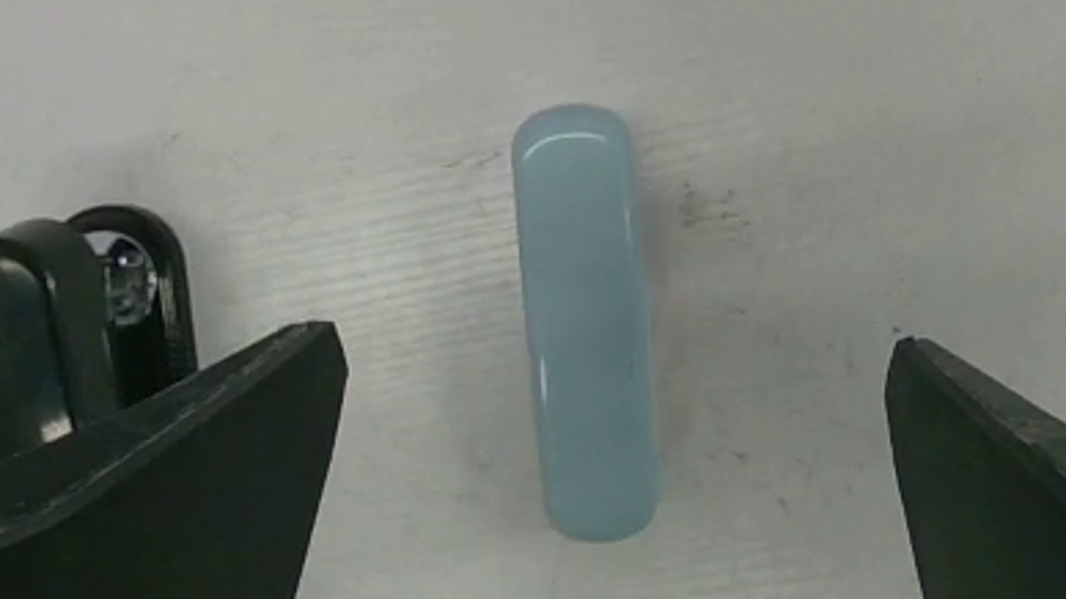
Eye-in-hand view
How wide is the pale blue bar @ <581, 248> from the gripper's point of view in mm? -> 27 millimeters
What's the physical length of the pale blue bar @ <581, 248> in mm? -> 103 millimeters
